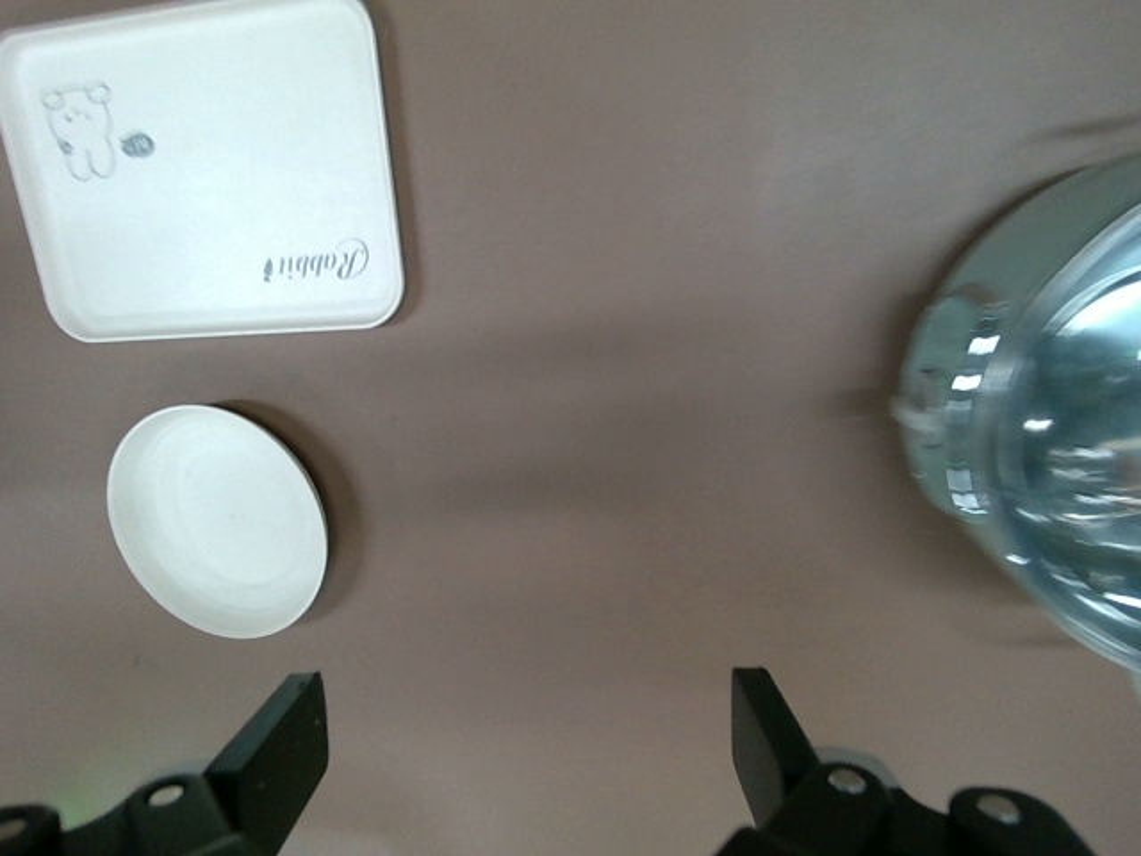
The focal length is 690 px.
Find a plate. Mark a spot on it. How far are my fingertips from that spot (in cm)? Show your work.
Where the fingertips would meet: at (529, 682), depth ~ 16.4 cm
Plate: at (220, 519), depth ~ 57.7 cm
Ahead = object depth - fingertip depth = 57.7 - 16.4 = 41.3 cm
Right of the fingertips ~ -28.7 cm
Down from the fingertips ~ 1.5 cm
Total distance = sqrt(ahead**2 + right**2 + down**2) = sqrt(41.3**2 + (-28.7)**2 + 1.5**2) = 50.3 cm
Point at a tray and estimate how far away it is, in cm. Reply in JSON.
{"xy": [197, 170], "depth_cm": 49.1}
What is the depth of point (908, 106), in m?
0.38
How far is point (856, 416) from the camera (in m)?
0.43
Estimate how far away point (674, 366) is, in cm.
45.1
